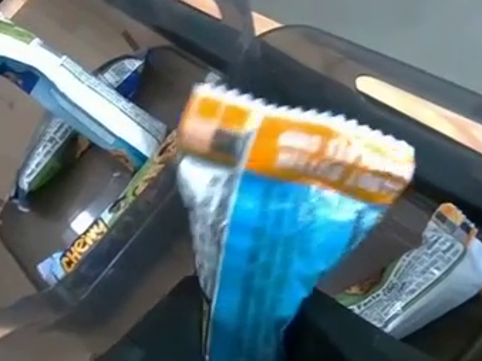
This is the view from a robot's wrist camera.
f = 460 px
Query: Report fingertip-to-blue-and-orange bar at <266, 263> range. Roughly is fine.
Result: About 0.03 m
